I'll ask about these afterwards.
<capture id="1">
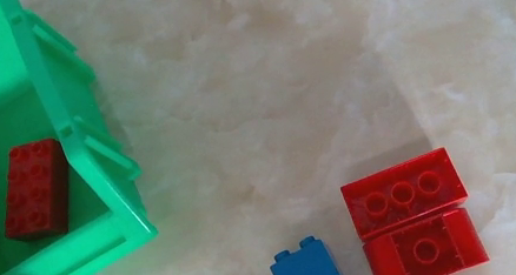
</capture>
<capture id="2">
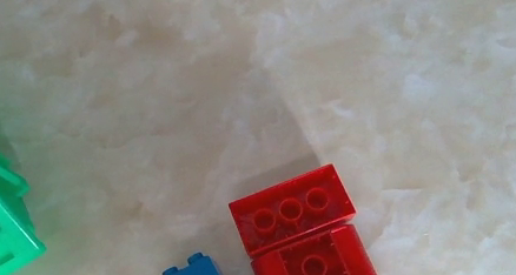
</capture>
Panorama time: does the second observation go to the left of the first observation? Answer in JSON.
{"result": "no"}
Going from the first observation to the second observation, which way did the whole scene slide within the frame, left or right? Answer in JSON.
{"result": "left"}
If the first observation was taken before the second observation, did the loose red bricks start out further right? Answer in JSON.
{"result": "yes"}
